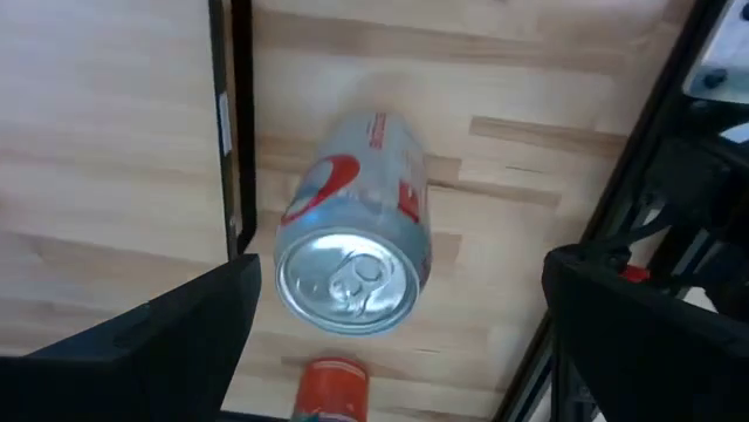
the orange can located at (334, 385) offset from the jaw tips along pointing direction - 0.162 metres
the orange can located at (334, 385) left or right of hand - left
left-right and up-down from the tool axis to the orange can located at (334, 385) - 0.045 metres left, 0.203 metres down
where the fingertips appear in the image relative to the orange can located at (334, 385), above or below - above
